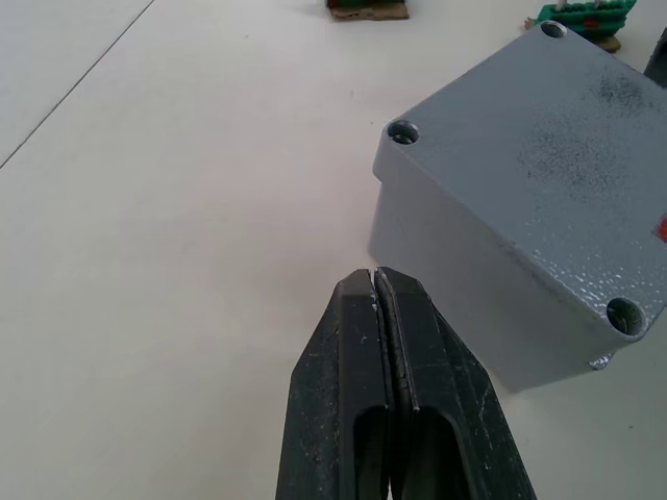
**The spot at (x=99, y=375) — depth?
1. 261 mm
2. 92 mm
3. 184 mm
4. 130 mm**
4

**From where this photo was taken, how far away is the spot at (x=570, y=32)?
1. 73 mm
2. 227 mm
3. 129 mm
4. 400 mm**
3

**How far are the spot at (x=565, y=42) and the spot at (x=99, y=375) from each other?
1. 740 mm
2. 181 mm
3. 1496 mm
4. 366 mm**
2

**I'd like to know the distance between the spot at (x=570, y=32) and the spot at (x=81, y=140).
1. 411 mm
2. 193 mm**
2

